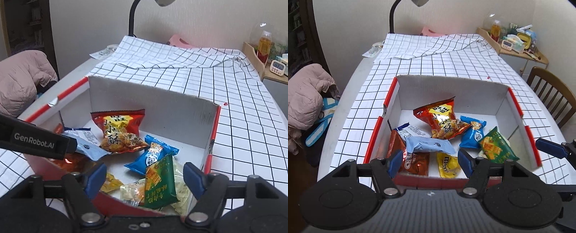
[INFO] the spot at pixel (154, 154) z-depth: 298 millimeters
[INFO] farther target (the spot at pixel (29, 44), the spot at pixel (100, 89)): the spot at pixel (29, 44)
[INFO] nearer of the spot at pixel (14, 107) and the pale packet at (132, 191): the pale packet at (132, 191)
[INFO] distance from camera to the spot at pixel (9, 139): 86 millimeters
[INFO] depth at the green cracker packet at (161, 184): 218 millimeters
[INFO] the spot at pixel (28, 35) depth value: 2720 millimeters
